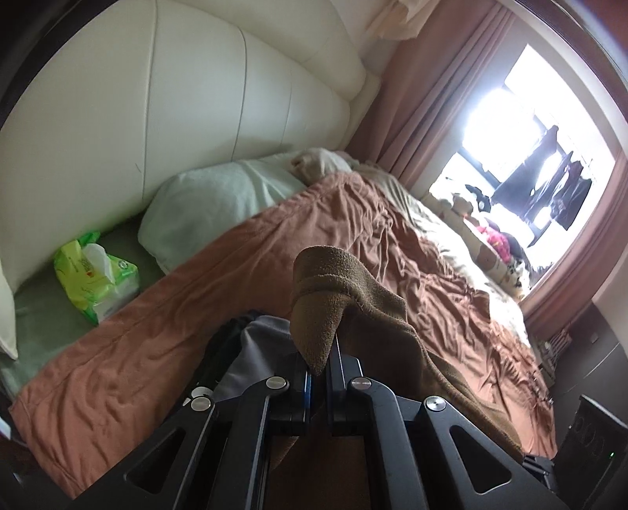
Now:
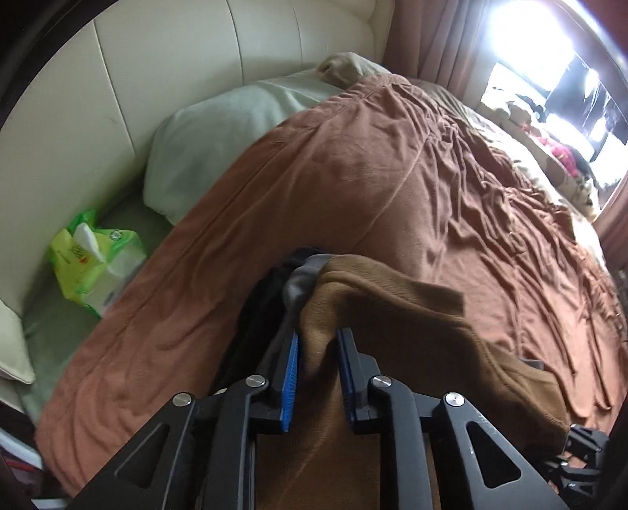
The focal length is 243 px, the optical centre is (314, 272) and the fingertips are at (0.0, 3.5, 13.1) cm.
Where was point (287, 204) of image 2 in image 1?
[250, 279]
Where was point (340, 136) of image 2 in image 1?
[292, 235]
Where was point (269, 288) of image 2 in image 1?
[232, 330]
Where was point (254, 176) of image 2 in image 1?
[231, 253]
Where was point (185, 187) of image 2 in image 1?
[177, 242]
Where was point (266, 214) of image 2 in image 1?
[235, 282]
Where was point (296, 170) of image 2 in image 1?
[259, 256]
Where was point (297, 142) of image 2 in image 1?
[263, 234]
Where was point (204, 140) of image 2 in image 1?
[199, 210]
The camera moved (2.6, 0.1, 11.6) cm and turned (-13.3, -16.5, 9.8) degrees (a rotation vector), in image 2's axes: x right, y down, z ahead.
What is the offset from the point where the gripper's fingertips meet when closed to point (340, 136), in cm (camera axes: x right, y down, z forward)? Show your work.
Same point in image 1: (292, 235)
Lens distortion: too large to triangulate
Depth ≈ 22.9 cm
Right of the camera ≈ 2.7 cm
Down from the camera ≈ -14.5 cm
From the fingertips = (right, down, depth) - fingertips = (2.7, -14.5, 22.9) - (0.0, 3.5, 13.1) = (2.7, -18.0, 9.8) cm
Between the fingers? no
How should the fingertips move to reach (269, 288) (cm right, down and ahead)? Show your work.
Same point in image 1: (232, 330)
Lens distortion: too large to triangulate
Depth ≈ 18.4 cm
Right of the camera = (x - centre x) * depth / focal length = (269 - 314) * 18.4 / 243 = -3.4 cm
Down from the camera = (y - centre y) * depth / focal length = (288 - 272) * 18.4 / 243 = 1.2 cm
From the fingertips = (right, down, depth) - fingertips = (-3.4, 1.2, 18.4) - (0.0, 3.5, 13.1) = (-3.4, -2.3, 5.3) cm
Between the fingers? no
